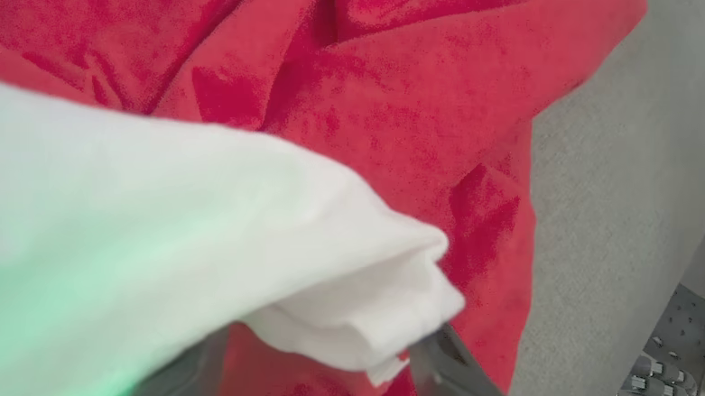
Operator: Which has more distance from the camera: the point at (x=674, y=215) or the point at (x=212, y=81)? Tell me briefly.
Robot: the point at (x=674, y=215)
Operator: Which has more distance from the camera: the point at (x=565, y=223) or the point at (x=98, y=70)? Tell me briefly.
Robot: the point at (x=565, y=223)
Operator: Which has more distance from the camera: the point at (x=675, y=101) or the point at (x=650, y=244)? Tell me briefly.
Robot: the point at (x=675, y=101)
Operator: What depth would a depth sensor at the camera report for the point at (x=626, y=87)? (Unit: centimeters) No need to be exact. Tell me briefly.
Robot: 30cm, roughly.
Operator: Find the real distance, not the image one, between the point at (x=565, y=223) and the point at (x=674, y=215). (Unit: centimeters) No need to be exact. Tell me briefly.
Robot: 9cm
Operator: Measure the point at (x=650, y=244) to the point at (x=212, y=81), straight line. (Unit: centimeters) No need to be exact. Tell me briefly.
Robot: ~25cm
